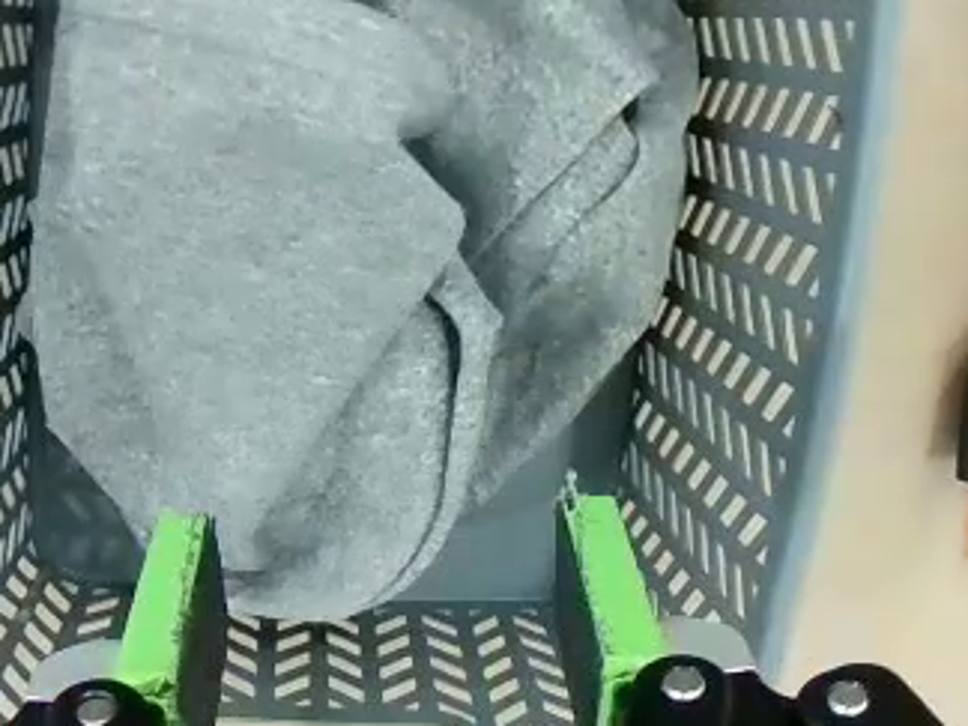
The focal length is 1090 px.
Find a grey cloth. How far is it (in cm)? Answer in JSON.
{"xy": [360, 195], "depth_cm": 23.9}
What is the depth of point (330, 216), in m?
0.244
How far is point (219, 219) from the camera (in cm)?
24.5
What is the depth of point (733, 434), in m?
0.273
